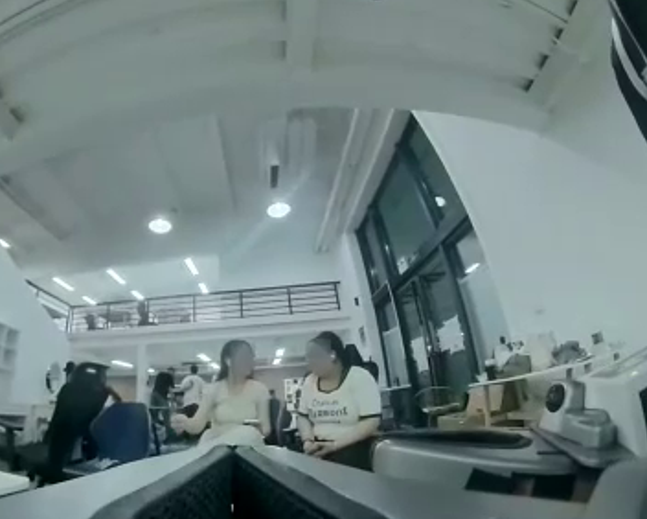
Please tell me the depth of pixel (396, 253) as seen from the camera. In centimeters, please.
The depth is 548 centimeters.
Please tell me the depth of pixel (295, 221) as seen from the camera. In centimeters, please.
The depth is 691 centimeters.
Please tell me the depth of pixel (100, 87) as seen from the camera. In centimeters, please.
The depth is 122 centimeters.
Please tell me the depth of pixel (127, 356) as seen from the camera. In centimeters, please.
The depth is 501 centimeters.
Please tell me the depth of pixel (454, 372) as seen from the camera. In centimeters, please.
The depth is 373 centimeters.
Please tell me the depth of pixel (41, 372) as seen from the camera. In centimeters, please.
The depth is 263 centimeters.
